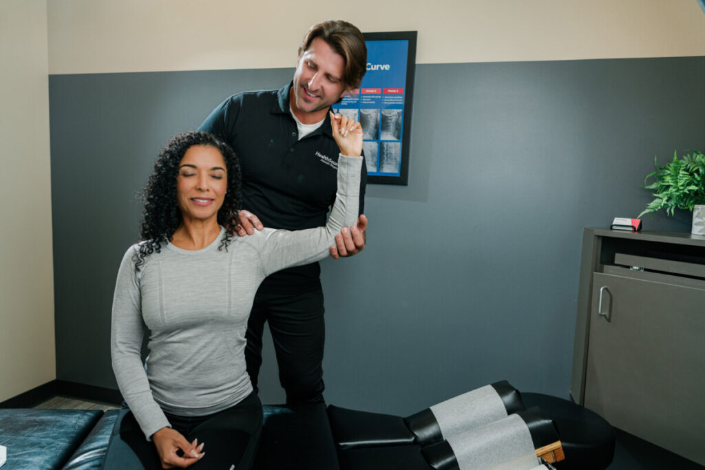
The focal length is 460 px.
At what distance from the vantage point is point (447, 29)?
6.91 feet

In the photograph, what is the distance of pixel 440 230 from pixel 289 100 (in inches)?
40.4

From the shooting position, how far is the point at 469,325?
222 centimetres

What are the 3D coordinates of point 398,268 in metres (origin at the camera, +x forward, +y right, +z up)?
(2.28, 0.23, -0.17)

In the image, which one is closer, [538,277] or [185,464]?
[185,464]

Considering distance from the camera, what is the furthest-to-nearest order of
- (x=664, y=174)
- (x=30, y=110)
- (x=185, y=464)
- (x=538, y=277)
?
(x=30, y=110), (x=538, y=277), (x=664, y=174), (x=185, y=464)

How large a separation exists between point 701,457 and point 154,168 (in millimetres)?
1955

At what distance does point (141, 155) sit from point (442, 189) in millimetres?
1662

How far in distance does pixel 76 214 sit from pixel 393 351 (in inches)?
78.1

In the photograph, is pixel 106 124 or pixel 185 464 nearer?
pixel 185 464

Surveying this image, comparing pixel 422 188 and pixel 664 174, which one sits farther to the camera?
pixel 422 188

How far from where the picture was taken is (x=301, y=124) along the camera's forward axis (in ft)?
5.01

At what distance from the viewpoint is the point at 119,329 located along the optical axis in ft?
3.79

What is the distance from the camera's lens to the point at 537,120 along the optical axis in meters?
2.06

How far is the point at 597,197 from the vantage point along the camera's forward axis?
2014 mm

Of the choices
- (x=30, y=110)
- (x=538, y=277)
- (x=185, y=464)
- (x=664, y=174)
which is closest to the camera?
(x=185, y=464)

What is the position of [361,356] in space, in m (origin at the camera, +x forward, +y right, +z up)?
(2.37, 0.04, -0.62)

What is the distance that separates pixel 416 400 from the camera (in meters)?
2.32

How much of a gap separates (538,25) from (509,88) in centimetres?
29

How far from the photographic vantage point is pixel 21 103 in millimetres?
2500

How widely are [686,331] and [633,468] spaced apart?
2.45 feet

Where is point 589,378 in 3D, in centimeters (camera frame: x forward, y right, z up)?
(186, 96, -58)

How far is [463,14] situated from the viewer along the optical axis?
6.83ft
